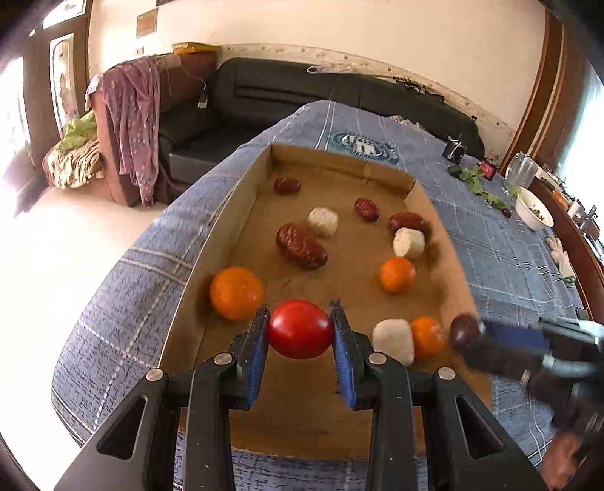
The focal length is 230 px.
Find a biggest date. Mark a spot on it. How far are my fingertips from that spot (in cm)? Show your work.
Where the fingertips would meet: pixel (299, 314), depth ~ 13.1 cm
Biggest date: pixel (301, 246), depth ~ 17.5 cm
Forward = object depth - fingertip depth = 17.5 - 13.1 = 4.4 cm
Right of the fingertips ~ 0.1 cm
Down from the fingertips ~ -4.0 cm
Distance = sqrt(forward**2 + right**2 + down**2) = sqrt(4.4**2 + 0.1**2 + (-4.0)**2) = 5.9 cm
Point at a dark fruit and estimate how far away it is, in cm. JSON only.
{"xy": [463, 333], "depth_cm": 9.3}
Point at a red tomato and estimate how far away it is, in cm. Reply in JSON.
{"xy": [300, 329], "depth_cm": 10.0}
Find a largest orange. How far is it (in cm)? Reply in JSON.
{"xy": [237, 293], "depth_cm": 13.3}
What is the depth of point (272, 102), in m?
1.19
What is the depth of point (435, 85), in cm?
102.9
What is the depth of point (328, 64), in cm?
109.5
